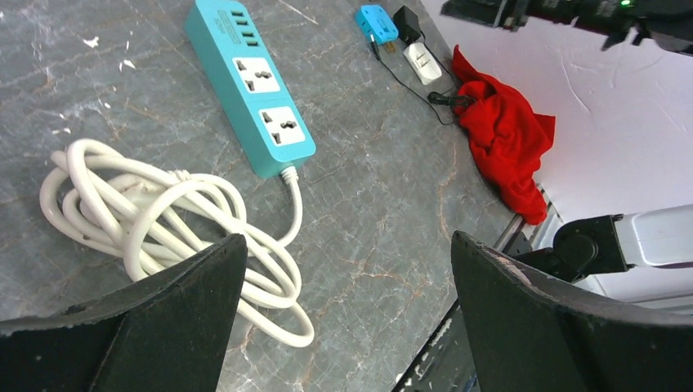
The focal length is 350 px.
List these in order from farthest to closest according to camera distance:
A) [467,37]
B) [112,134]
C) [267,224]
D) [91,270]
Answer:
[467,37] → [267,224] → [112,134] → [91,270]

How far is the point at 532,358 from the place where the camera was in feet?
0.273

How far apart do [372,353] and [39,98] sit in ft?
0.982

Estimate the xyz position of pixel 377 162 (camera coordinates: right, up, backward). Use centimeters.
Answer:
(2.8, 4.0, -40.5)

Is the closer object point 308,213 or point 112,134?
point 112,134

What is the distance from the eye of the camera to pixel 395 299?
34.2 centimetres

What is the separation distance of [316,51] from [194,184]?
0.892 feet

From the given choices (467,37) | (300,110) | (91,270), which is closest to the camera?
(91,270)

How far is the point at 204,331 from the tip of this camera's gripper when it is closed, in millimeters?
65

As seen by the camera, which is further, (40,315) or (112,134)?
(112,134)

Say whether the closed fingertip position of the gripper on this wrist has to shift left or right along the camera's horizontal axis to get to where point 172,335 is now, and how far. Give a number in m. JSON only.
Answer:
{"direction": "left", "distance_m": 0.042}

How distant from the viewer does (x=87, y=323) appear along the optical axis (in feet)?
0.198

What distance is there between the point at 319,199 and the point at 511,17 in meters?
0.330

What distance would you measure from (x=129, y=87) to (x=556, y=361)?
297 mm

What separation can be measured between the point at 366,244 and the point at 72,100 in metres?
0.254

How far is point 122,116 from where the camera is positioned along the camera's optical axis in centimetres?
24.4

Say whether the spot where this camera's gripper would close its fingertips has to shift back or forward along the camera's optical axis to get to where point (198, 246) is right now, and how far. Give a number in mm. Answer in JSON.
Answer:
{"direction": "forward", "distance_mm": 74}

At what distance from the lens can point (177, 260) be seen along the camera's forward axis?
197mm

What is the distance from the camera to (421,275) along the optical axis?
14.92 inches

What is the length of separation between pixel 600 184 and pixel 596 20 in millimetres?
368

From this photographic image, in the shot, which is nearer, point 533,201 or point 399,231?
point 399,231

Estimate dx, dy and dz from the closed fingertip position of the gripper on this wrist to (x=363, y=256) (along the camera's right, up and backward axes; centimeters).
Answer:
(1.2, -3.8, -18.7)

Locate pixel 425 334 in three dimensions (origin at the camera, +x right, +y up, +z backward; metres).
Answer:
(0.073, -0.136, -0.350)

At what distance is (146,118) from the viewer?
0.836 ft

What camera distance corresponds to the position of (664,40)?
362 mm

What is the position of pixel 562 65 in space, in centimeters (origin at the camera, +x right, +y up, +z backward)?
(37.0, 23.1, -61.6)

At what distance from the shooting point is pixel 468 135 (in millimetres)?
582
